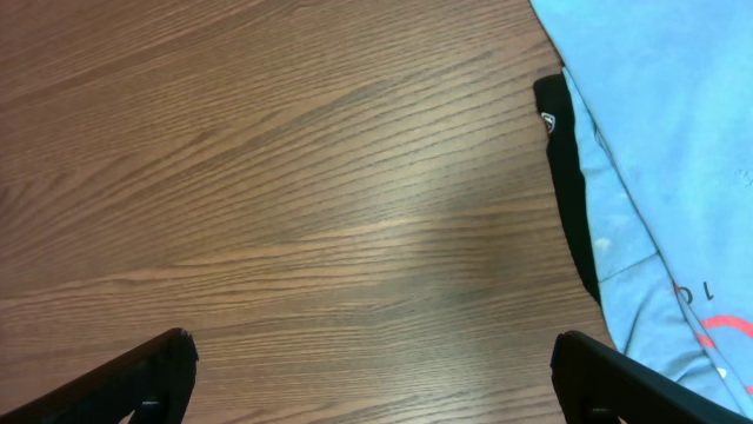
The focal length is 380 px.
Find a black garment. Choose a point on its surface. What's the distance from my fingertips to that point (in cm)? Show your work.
Where the fingertips would meet: at (372, 351), depth ≈ 9.5 cm
Black garment: at (550, 87), depth ≈ 28.9 cm
Forward = object depth - fingertip depth = 28.9 - 9.5 = 19.4 cm
Right of the fingertips ≈ 13.5 cm
Down from the fingertips ≈ -12.8 cm
Distance = √(forward² + right² + down²) = √(19.4² + 13.5² + (-12.8)²) = 26.9 cm
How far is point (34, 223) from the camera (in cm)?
42.3
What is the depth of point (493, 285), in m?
0.323
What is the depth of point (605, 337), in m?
0.307
